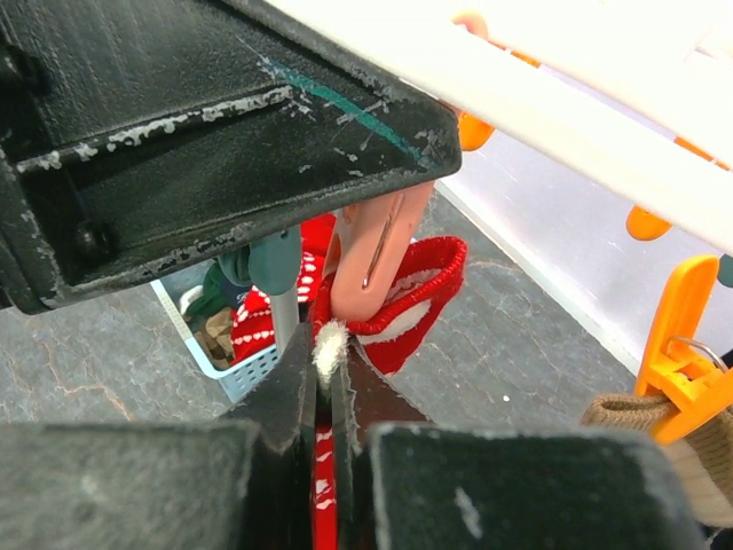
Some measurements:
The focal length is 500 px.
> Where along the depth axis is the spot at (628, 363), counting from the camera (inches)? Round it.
24 inches
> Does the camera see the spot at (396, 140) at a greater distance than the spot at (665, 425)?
No
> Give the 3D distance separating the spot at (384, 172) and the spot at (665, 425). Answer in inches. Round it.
5 inches
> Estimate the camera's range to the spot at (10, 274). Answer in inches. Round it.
3 inches
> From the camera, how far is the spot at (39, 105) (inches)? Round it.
3 inches
